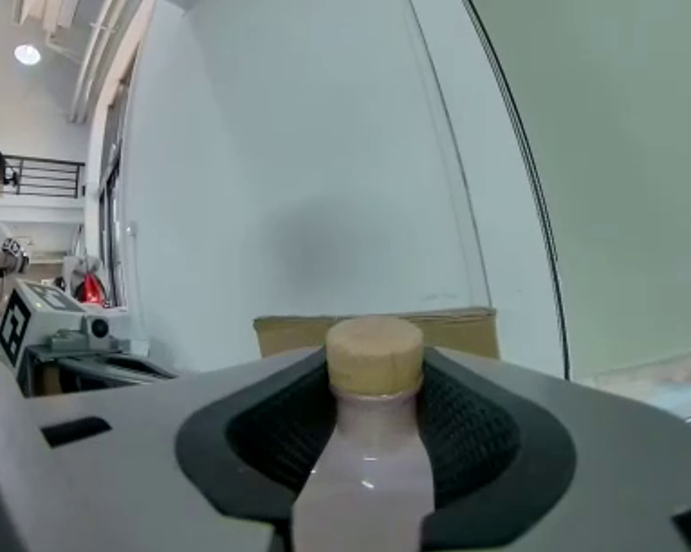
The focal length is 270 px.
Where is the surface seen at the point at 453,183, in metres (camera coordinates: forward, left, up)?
(0.407, -0.178, 0.151)

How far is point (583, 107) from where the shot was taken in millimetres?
378

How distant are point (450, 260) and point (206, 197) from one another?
87.2 cm

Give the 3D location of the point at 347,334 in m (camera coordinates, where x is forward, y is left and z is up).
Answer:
(0.102, 0.000, -0.022)

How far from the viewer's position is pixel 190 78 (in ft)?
3.346

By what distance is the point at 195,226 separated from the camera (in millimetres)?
993

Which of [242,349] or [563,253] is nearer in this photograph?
[563,253]

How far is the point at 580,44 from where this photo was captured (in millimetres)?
340

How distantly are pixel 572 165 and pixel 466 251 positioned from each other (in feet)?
1.095

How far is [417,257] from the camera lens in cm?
47.3

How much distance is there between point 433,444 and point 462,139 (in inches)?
16.59

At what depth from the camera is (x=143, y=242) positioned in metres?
1.503

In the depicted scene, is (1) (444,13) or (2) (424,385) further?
(1) (444,13)

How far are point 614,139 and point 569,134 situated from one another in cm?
10.5

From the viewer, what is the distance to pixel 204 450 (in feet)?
0.181

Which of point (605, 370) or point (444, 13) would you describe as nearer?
point (444, 13)

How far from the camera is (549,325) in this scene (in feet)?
1.106

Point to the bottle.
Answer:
[363, 487]
